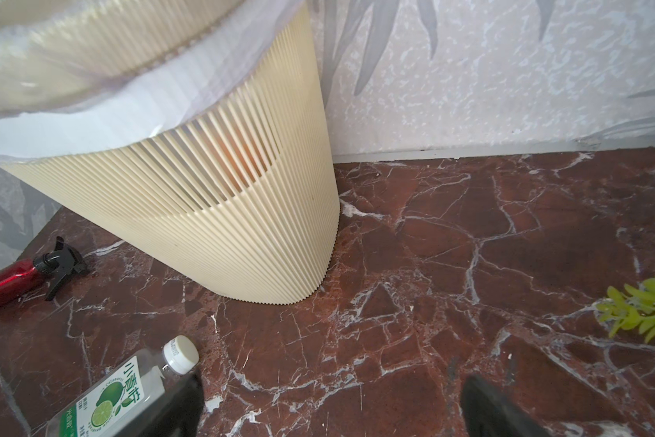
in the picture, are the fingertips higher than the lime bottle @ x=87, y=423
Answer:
yep
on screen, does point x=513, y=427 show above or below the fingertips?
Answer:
below
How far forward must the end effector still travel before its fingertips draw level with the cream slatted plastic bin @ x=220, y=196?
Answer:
10.8 centimeters
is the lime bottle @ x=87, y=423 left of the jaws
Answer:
yep
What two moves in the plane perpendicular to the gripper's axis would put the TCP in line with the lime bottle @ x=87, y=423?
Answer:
25.6 centimeters left, 20.7 centimeters down
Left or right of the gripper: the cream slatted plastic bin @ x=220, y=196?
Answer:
left
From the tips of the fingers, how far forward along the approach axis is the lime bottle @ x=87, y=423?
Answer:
10.8 centimeters
